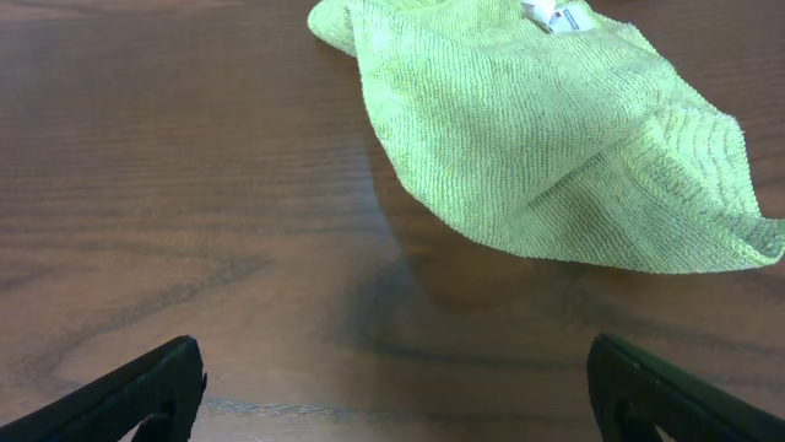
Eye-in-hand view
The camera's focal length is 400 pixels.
quick check: the rumpled lime-green cloth at (540,135) left or right of the tool tip -> right
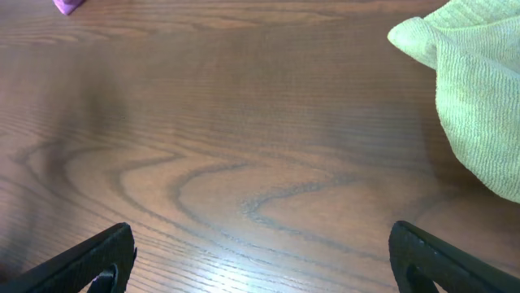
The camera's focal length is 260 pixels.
quick check: the loose lime-green cloth at (480,98) left or right of the tool tip -> right
